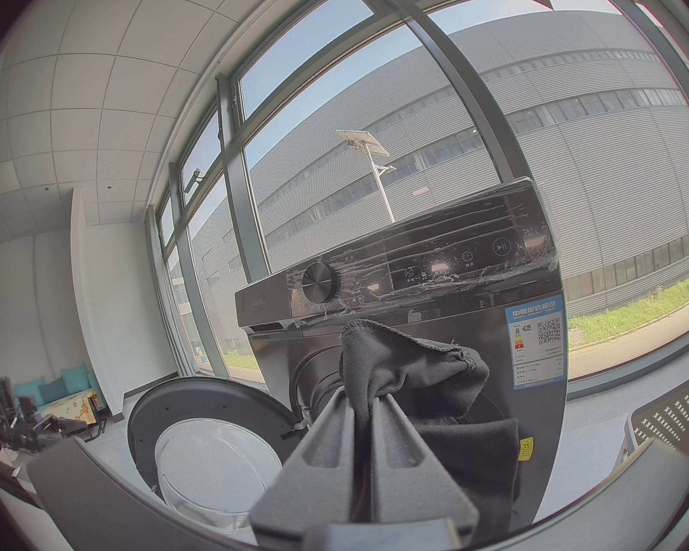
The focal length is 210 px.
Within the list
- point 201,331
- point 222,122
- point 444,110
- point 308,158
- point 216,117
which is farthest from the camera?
point 201,331

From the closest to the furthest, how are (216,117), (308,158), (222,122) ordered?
(308,158) < (222,122) < (216,117)

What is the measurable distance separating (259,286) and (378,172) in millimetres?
760

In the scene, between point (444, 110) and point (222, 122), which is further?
point (222, 122)

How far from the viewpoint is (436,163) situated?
0.748 meters

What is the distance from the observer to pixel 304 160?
1124 millimetres

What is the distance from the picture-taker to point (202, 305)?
2228mm

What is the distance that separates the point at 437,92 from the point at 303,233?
0.985 meters

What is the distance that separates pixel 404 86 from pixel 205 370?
3.750 m

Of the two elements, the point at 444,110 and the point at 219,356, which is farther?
the point at 219,356

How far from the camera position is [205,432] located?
12.71 inches

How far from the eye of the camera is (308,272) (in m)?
0.316

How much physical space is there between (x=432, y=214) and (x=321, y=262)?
0.545 feet

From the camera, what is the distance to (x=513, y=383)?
0.191 m

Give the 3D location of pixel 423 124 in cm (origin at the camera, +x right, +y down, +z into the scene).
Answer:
(32.9, -64.9, 74.1)

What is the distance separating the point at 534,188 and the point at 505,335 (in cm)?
16.3

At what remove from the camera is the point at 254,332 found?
1.484 ft

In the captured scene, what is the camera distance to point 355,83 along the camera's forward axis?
0.875 metres

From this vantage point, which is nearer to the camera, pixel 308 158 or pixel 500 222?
pixel 500 222

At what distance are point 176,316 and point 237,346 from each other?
78.07 inches

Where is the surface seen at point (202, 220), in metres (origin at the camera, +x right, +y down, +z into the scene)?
(-1.521, -0.590, 1.975)

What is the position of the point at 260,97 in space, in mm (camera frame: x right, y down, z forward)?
(-664, -1367, 1265)

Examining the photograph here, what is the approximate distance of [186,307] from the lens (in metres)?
2.634
